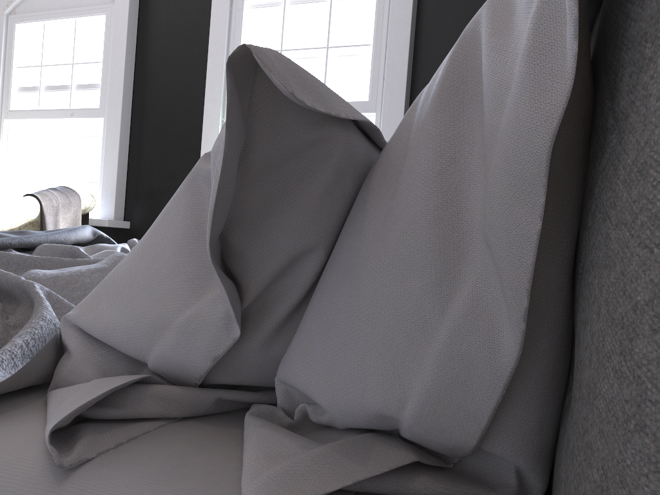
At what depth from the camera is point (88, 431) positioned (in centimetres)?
58

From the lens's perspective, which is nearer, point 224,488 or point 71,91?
point 224,488

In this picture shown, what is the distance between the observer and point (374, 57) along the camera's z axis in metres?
4.54

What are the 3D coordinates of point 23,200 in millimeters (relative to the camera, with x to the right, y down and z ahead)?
(-2208, -419, 4117)

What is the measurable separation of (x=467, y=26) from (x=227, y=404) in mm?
501

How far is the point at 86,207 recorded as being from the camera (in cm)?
468

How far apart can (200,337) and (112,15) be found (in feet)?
19.1

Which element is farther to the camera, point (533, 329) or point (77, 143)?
point (77, 143)

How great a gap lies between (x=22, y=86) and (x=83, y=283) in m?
5.91

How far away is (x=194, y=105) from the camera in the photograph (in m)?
5.30

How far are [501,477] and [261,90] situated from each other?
429 millimetres

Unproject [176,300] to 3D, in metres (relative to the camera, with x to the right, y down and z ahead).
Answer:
(-0.18, 0.05, 0.66)

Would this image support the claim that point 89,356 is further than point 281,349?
Yes

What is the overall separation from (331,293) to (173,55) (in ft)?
17.7

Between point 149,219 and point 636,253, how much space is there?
217 inches

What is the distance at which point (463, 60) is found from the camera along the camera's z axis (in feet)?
1.67

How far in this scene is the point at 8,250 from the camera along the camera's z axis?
1.93 metres

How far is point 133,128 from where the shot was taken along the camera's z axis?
5566mm

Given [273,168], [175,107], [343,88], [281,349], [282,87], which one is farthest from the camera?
[175,107]

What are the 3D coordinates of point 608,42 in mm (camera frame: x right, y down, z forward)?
(197, -154, 405)

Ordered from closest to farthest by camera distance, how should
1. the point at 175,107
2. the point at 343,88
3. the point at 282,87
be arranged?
1. the point at 282,87
2. the point at 343,88
3. the point at 175,107

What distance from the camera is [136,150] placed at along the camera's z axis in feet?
18.2

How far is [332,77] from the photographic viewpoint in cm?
470
